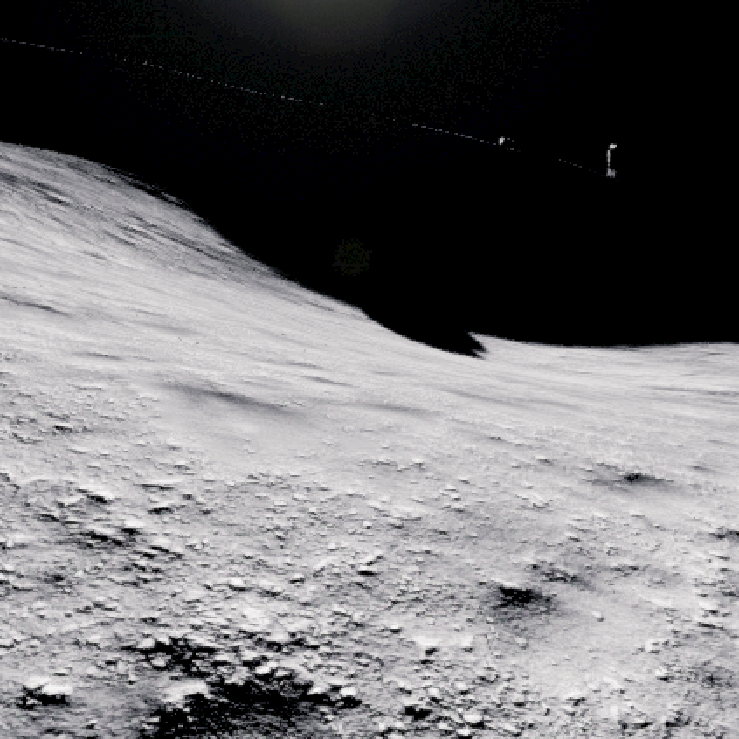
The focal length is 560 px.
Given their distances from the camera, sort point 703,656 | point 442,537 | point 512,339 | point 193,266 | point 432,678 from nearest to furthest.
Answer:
1. point 432,678
2. point 703,656
3. point 442,537
4. point 193,266
5. point 512,339

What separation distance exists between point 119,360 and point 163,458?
87.5 inches

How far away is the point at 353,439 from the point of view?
4.09 meters

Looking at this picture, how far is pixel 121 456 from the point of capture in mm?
2942

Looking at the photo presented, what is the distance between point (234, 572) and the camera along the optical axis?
216cm

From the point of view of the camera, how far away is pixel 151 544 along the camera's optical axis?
222 cm

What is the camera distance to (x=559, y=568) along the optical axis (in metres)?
2.79

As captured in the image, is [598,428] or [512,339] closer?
[598,428]

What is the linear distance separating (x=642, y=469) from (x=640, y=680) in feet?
11.0

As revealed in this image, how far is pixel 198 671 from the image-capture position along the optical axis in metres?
1.63

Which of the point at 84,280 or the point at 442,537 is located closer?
the point at 442,537

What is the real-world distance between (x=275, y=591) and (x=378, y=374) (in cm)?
588

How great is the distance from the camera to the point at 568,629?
7.45 ft

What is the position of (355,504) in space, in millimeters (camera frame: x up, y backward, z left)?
(-728, -3007, 79)

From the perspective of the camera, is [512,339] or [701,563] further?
[512,339]

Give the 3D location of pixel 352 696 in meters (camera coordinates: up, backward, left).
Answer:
(-0.98, -1.67, 0.05)

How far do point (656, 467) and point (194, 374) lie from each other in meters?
4.31

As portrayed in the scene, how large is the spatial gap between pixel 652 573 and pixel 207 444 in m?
2.57

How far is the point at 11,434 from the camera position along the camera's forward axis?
2.92 metres

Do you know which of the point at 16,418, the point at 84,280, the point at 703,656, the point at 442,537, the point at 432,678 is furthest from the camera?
the point at 84,280

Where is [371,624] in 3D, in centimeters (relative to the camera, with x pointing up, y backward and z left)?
(-93, -203, 0)

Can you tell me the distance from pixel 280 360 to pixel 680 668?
5.70 meters

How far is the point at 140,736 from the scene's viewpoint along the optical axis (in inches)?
54.6
